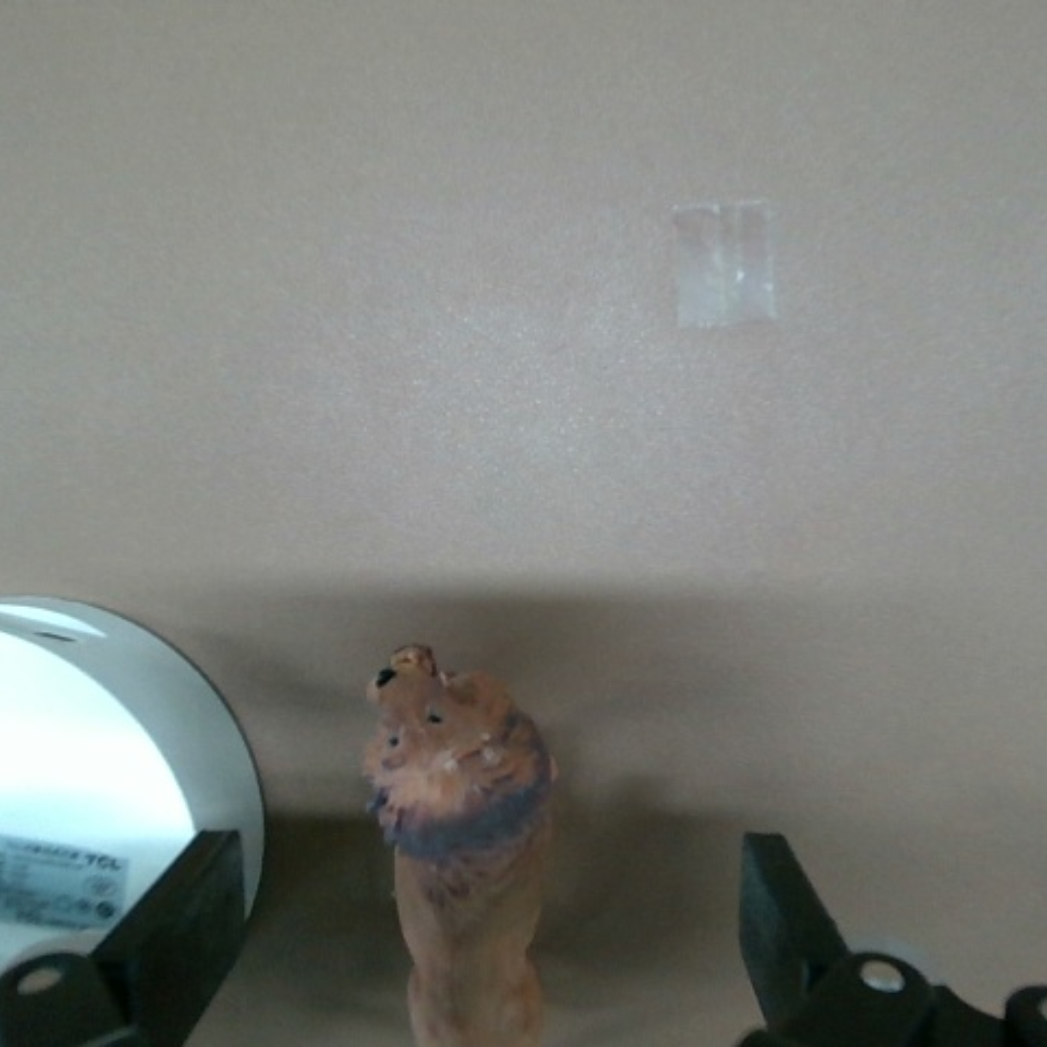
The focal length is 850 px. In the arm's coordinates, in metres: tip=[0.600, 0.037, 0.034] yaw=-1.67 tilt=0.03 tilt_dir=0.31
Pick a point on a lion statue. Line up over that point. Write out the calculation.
Lion statue: pixel (465, 862)
Spot straight below the gripper: (494, 852)
Gap right in the picture ~ -0.003 m
Gap up in the picture ~ 0.008 m
Picture right, in the arm's axes = (cos(yaw), sin(yaw)) = (cos(-1.67), sin(-1.67)) = (-0.099, -0.995)
Picture up, in the arm's axes = (-sin(yaw), cos(yaw)) = (0.995, -0.099)
Move = gap right * picture right + gap up * picture up = -0.003 * (-0.099, -0.995) + 0.008 * (0.995, -0.099) = (0.008, 0.002) m
New position = tip + move = (0.600, 0.037) + (0.008, 0.002) = (0.608, 0.039) m
Distance to move = sqrt(0.008**2 + 0.002**2) = 0.008 m
Lined up before moving (within 0.02 m)? 0.008 < 0.02, so yes
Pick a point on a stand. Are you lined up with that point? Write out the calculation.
Stand: pixel (83, 742)
Spot straight below the gripper: (494, 852)
Gap right in the picture ~ -0.086 m
Gap up in the picture ~ 0.019 m
Picture right, in the arm's axes = (cos(yaw), sin(yaw)) = (cos(-1.67), sin(-1.67)) = (-0.099, -0.995)
Picture up, in the arm's axes = (-sin(yaw), cos(yaw)) = (0.995, -0.099)
Move = gap right * picture right + gap up * picture up = -0.086 * (-0.099, -0.995) + 0.019 * (0.995, -0.099) = (0.027, 0.084) m
New position = tip + move = (0.600, 0.037) + (0.027, 0.084) = (0.627, 0.121) m
Distance to move = sqrt(0.027**2 + 0.084**2) = 0.088 m
Lined up (within 0.02 m)? 0.088 >= 0.02, so no
